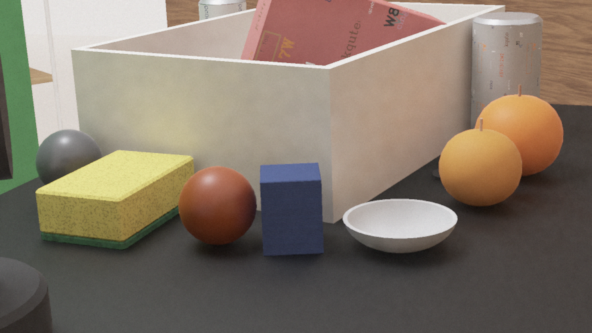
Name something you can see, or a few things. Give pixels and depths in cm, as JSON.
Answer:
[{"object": "sponge", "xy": [113, 199], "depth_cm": 64.8}, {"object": "can", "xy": [505, 57], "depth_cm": 85.7}, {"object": "block", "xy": [291, 209], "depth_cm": 62.7}, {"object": "ball", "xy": [65, 154], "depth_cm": 75.6}]

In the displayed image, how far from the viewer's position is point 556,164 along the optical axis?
0.821 metres

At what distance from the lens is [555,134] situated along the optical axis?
76.1 centimetres

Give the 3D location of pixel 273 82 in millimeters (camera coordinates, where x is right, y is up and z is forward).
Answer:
(-17, 64, 690)

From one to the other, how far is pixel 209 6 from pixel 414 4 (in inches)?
9.00

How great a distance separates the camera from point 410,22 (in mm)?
840

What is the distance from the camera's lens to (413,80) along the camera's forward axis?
790 mm

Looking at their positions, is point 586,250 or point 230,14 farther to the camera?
point 230,14

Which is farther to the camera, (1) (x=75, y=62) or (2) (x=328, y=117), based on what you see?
(1) (x=75, y=62)

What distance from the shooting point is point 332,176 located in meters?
0.685

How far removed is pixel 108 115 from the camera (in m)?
0.791

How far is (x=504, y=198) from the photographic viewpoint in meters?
0.707

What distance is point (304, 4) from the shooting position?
80.7cm

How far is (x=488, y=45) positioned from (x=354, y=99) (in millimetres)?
221

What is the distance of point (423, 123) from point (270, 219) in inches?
9.66

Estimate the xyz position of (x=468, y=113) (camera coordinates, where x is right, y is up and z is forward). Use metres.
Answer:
(0.173, 0.054, 0.913)

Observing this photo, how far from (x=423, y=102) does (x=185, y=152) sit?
0.721 feet

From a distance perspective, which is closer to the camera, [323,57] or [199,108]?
[199,108]
